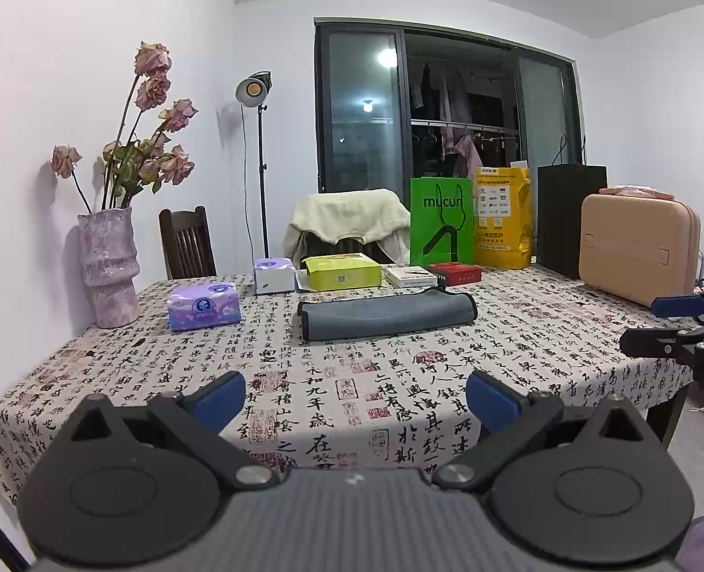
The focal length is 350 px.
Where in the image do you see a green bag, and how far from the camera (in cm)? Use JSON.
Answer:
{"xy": [441, 228], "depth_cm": 95.9}

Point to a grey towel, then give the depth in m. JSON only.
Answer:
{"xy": [387, 315], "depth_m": 0.558}

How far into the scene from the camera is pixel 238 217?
2063mm

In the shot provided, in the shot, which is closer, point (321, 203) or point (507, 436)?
point (507, 436)

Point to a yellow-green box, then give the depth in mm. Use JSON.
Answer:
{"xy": [343, 272], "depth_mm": 817}

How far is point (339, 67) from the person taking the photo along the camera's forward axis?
2191mm

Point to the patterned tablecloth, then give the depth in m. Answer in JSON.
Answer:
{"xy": [359, 379], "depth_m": 0.414}

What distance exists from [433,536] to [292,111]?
246.0 centimetres

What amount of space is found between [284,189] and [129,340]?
6.045ft

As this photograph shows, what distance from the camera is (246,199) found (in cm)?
205.0

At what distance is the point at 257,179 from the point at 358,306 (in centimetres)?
170.6

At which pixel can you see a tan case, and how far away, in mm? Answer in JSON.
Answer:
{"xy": [637, 253], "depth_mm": 552}

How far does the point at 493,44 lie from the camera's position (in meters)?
2.242

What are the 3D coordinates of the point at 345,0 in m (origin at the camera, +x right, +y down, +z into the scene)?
(-0.057, -2.153, 1.955)

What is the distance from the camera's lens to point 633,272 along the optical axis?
1.875 feet

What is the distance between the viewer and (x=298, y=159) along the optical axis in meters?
2.209

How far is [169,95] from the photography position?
1.055m

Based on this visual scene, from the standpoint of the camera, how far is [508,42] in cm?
217.2

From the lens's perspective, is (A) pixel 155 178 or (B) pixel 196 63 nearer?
(A) pixel 155 178

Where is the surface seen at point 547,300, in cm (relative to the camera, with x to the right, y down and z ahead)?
(42.0, 3.1, 66.2)

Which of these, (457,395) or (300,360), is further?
(300,360)

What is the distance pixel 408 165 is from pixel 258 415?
7.786 feet
